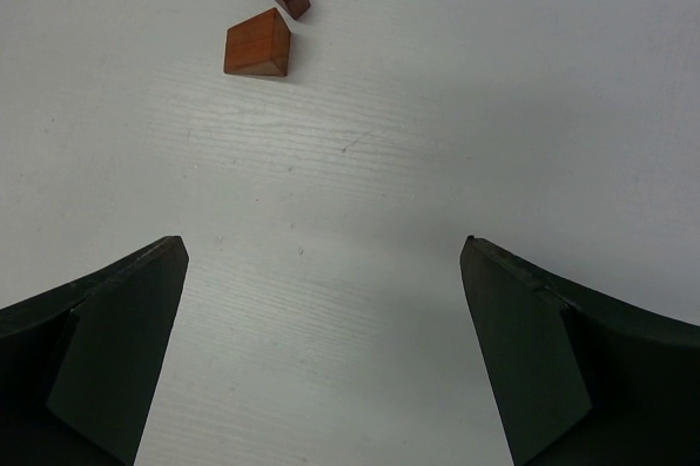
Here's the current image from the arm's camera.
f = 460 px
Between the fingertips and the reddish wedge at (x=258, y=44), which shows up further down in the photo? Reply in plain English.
The fingertips are further down in the photo.
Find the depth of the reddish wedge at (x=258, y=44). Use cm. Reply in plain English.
About 26.1 cm from the camera.
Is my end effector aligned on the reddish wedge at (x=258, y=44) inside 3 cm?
No
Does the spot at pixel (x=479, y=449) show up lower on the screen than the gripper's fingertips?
Yes.
